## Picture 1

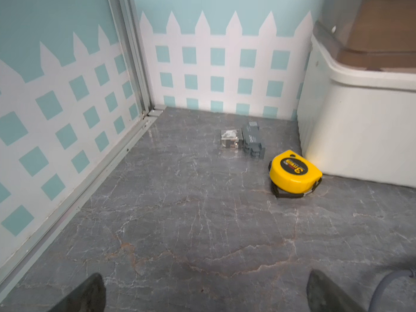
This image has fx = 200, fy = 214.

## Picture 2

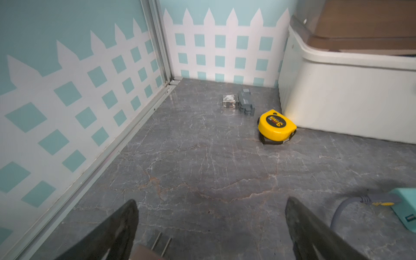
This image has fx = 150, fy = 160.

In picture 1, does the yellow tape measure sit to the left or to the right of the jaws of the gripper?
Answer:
right
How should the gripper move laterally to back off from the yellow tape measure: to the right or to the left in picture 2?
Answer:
left
